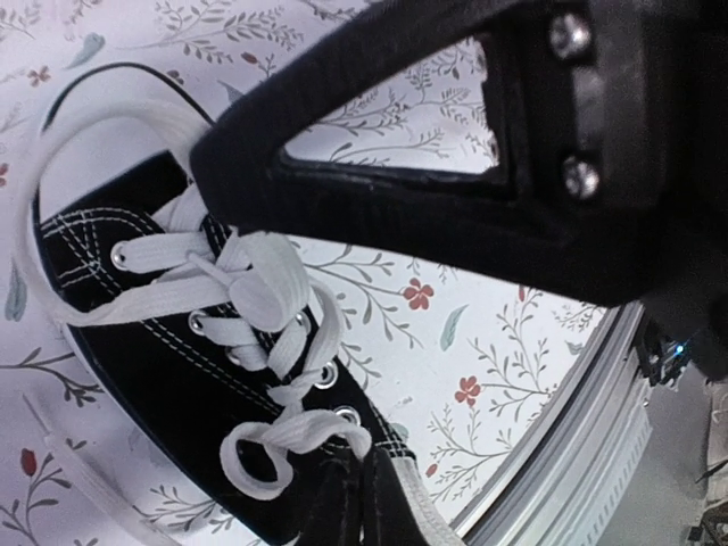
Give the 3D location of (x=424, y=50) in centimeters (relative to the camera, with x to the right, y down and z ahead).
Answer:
(0.8, -2.9, 4.6)

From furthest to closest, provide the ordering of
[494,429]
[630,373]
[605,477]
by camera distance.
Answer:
[630,373] > [605,477] > [494,429]

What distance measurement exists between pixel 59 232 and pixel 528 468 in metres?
0.285

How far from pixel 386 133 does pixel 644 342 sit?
1.085 ft

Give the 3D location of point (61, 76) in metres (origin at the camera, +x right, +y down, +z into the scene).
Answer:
(-0.144, -0.092, 0.132)

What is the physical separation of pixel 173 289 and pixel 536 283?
0.293ft

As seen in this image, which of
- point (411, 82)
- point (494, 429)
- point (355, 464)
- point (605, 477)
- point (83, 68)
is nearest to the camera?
point (355, 464)

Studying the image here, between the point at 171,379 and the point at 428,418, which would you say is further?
the point at 428,418

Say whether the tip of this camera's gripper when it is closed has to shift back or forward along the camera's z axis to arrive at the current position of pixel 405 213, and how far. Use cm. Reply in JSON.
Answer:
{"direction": "back", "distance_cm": 3.2}

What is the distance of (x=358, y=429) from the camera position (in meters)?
0.106

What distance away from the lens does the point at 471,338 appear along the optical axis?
0.214 metres

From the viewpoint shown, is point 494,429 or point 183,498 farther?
point 494,429

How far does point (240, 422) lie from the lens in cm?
12.2

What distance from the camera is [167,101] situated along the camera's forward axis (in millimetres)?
119

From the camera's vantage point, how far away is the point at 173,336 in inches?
4.54

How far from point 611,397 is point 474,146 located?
0.811 feet

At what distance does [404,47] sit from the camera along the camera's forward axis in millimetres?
46

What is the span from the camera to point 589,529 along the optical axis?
9.46 inches

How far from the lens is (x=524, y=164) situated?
0.064 meters

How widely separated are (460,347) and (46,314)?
203 millimetres

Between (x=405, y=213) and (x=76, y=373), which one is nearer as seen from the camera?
(x=405, y=213)

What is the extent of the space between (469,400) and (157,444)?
162 millimetres

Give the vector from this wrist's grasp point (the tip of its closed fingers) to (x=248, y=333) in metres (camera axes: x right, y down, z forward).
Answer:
(-0.034, -0.032, 0.017)

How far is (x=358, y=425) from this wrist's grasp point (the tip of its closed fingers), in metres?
0.015

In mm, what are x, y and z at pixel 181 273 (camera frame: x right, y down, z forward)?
(-53, 2, 107)

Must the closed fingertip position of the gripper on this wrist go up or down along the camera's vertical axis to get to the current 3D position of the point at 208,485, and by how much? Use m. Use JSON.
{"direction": "down", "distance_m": 0.023}

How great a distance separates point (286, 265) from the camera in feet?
0.324
